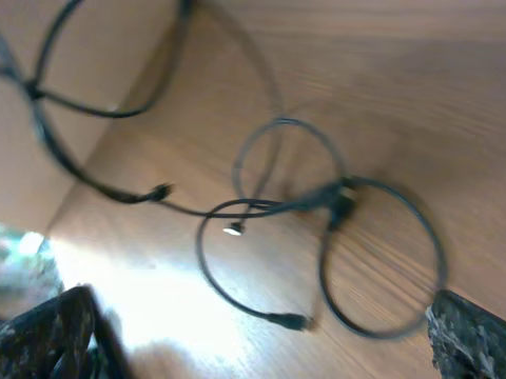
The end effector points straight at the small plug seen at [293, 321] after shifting 33 mm to the right and 212 mm down.
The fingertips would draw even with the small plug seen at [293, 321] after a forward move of 203 mm.
